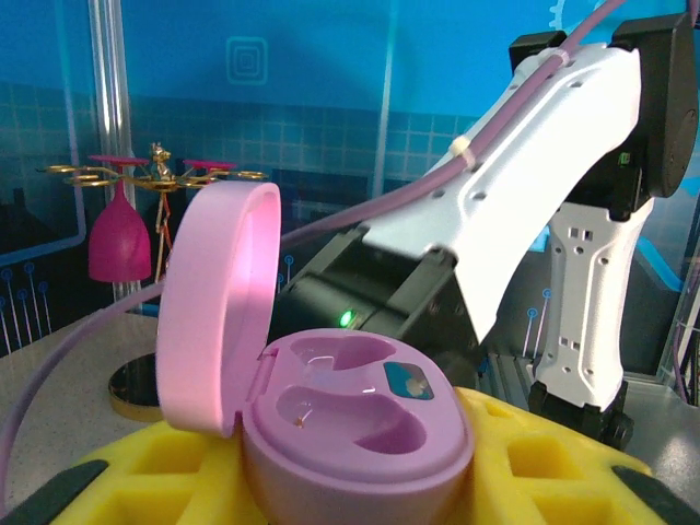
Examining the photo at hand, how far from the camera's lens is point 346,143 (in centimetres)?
73.0

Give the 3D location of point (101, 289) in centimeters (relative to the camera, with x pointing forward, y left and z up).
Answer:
(83.6, 49.2, -5.4)

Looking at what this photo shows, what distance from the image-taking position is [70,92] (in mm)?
714

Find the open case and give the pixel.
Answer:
(361, 438)

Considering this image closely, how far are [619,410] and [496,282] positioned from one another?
0.32 meters

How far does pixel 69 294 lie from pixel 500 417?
86.7 centimetres

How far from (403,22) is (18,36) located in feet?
1.88

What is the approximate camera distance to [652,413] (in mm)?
625

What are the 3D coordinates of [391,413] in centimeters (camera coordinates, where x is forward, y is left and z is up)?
(7.4, -0.7, -2.6)

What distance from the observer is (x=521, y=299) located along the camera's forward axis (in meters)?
0.73

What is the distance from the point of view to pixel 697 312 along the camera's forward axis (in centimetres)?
65.0

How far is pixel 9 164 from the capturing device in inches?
24.78

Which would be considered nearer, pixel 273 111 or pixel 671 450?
pixel 671 450

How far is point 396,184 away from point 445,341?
0.59 m

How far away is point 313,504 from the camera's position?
0.201 ft

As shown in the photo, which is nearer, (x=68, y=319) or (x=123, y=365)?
(x=123, y=365)

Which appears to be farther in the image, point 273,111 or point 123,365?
point 273,111

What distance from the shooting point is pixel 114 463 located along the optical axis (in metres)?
0.07
